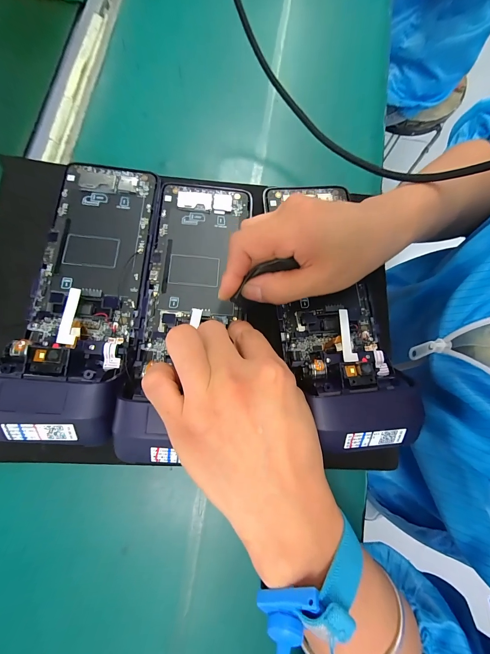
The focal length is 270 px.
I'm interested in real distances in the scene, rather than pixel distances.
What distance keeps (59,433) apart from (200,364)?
0.320ft

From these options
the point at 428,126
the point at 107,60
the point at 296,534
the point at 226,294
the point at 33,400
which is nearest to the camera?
the point at 296,534

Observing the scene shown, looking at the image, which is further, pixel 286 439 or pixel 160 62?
pixel 160 62

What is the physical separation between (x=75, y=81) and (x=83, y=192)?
5.77 inches

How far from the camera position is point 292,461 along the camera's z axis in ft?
0.418

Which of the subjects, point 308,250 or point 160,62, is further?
point 160,62

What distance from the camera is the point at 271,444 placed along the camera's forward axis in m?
0.127

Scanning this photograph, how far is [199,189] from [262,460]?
0.227 m

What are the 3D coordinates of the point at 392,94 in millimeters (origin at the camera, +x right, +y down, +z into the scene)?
(307, -478, 626)

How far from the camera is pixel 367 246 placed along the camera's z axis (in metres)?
0.181

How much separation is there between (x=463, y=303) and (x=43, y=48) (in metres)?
0.522

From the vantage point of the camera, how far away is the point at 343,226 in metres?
0.173

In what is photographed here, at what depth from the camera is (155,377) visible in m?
0.135

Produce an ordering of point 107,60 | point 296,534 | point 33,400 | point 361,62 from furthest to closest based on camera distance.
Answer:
point 361,62 → point 107,60 → point 33,400 → point 296,534

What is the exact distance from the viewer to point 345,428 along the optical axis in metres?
0.164

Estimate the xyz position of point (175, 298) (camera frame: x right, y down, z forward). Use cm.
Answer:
(-5.6, -2.1, 22.0)

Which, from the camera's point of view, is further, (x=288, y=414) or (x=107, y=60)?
(x=107, y=60)

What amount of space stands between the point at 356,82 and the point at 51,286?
2.616 ft

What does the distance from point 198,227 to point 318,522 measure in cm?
22.6

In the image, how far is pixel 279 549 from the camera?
4.77 inches

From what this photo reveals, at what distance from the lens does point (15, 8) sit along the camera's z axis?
33.9 cm

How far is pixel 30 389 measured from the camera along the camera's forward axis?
151 millimetres

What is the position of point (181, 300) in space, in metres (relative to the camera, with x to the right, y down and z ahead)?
(-0.051, -0.019, 0.220)
